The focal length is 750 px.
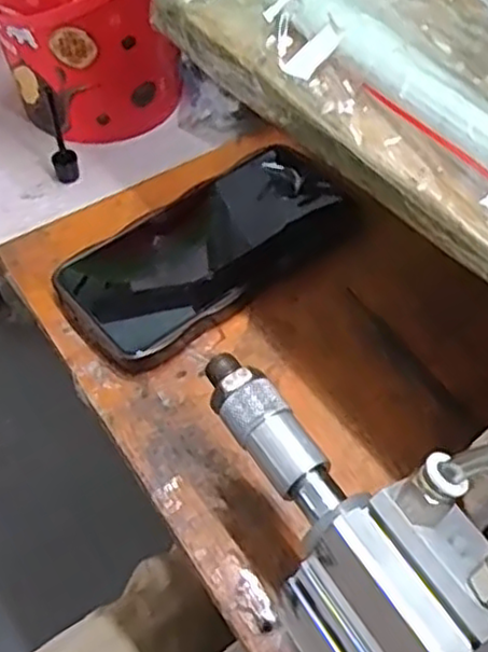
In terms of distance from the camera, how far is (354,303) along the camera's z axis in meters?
0.40

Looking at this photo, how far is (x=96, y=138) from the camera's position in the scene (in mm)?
477

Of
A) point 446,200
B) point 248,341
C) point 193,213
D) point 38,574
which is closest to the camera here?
point 446,200

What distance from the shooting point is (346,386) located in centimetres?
37.1

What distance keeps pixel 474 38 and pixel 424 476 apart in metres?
0.19

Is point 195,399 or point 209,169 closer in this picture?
point 195,399

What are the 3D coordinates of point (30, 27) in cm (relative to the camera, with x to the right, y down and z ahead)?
(-11.8, -16.5, 41.2)

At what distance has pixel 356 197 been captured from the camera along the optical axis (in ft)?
1.38

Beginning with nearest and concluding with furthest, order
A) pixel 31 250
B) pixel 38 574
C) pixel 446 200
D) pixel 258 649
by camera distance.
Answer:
1. pixel 446 200
2. pixel 258 649
3. pixel 31 250
4. pixel 38 574

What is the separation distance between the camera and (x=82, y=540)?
106.3cm

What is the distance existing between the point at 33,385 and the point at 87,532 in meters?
0.26

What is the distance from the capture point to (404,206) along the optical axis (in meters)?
0.27

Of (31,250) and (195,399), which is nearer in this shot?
(195,399)

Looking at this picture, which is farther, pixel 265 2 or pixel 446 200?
pixel 265 2

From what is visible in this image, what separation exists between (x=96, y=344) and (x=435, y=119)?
20.4 cm

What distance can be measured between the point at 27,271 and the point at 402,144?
0.23 m

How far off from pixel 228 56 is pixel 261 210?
28.2 centimetres

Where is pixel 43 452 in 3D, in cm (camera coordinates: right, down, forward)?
(-30.1, 18.9, 113.3)

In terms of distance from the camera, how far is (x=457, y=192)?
0.831ft

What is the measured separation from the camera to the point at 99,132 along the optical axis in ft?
1.55

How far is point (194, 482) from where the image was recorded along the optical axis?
1.112 feet

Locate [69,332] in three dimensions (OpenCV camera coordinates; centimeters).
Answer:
(-9.0, 0.3, 38.8)

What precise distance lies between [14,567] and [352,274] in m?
0.83
